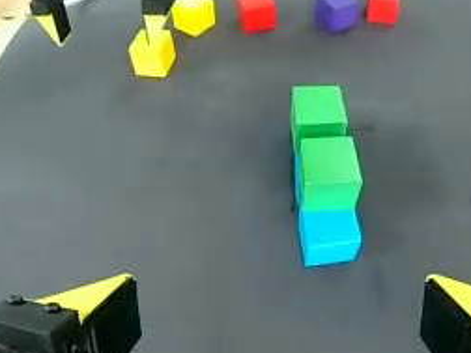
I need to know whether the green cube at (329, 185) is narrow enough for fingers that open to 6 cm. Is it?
yes
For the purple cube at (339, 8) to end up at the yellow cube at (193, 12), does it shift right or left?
left
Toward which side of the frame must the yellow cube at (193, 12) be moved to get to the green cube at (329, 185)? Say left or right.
right
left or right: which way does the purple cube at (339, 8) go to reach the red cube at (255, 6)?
left
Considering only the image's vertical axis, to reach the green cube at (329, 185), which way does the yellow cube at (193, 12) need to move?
down
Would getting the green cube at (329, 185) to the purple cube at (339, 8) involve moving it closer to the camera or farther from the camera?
farther
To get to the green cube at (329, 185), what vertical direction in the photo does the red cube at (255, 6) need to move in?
down
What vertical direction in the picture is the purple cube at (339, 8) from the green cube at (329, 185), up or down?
up
